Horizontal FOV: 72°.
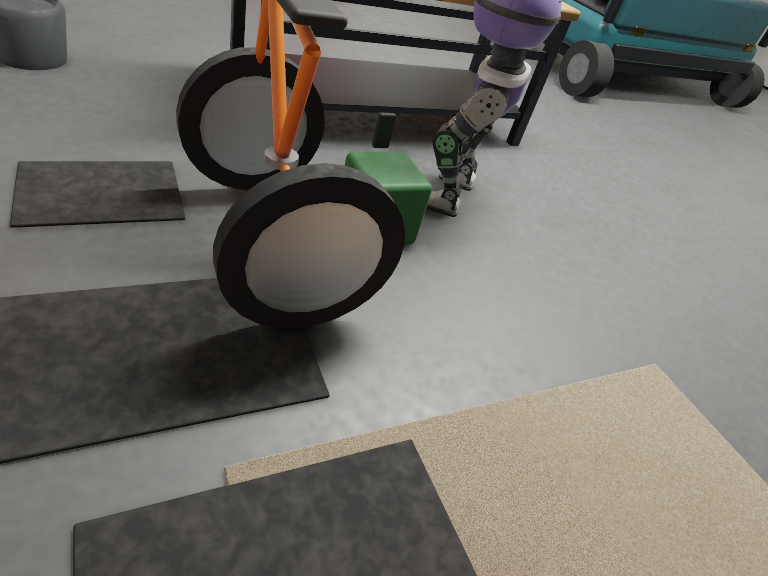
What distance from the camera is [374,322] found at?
1.962 m

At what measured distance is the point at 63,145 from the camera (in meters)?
2.358

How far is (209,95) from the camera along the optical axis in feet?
6.627

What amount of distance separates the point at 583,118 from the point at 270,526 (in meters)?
3.982

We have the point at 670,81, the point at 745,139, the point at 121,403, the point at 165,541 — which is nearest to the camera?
the point at 165,541

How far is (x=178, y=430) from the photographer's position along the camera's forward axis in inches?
57.86

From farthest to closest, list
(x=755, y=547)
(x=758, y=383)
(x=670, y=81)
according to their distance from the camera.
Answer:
(x=670, y=81) > (x=758, y=383) > (x=755, y=547)

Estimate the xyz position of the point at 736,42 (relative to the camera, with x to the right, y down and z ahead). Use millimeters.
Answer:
(3324, -2315, 4966)

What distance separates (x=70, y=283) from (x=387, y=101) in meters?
1.938

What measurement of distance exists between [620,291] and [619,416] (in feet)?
2.660

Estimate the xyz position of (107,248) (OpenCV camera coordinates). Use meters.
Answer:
(-1.017, -0.145, 1.938)

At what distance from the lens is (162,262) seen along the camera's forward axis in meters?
1.948

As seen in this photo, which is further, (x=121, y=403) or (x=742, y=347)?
(x=742, y=347)

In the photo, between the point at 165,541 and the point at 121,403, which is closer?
the point at 165,541

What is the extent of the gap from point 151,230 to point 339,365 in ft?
3.119

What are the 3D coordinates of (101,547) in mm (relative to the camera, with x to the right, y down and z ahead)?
(-644, 591, 1200)

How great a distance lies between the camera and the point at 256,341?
1749mm

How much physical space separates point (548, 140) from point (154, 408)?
10.420 ft

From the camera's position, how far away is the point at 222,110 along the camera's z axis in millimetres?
2073

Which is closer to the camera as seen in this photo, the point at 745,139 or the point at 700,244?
the point at 700,244

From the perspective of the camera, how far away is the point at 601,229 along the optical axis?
2902mm

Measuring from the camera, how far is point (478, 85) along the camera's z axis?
2379 mm

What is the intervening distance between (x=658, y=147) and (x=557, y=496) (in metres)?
3.475
